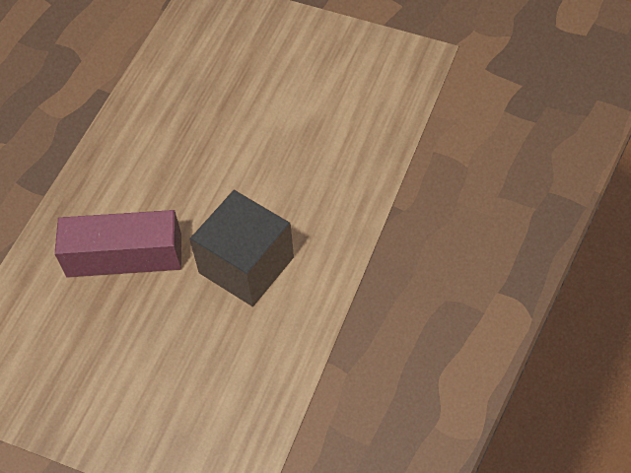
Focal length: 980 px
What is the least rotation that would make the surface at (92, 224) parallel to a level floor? 0 degrees
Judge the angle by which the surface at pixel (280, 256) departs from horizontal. 90 degrees
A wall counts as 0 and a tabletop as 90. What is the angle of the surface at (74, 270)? 0 degrees
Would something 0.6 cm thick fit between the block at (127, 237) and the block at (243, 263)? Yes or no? yes
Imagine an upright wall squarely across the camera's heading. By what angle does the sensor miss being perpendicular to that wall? 32 degrees
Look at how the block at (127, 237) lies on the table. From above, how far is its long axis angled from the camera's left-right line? 3 degrees
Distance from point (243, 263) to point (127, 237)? 7.8 cm
